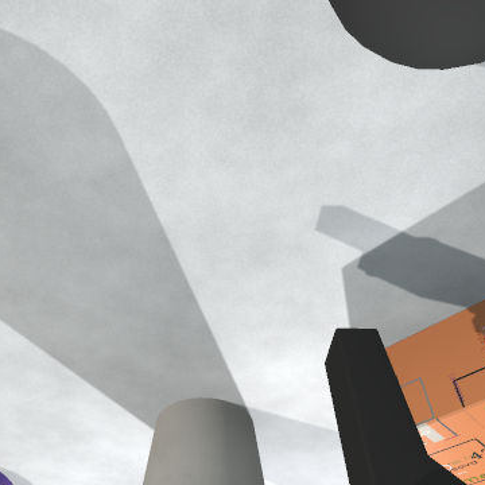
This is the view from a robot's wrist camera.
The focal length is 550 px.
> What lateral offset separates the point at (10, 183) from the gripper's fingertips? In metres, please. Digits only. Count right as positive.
-0.055
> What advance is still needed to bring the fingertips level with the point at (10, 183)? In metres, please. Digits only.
0.098
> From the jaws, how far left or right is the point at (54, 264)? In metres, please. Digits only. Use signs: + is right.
-0.045
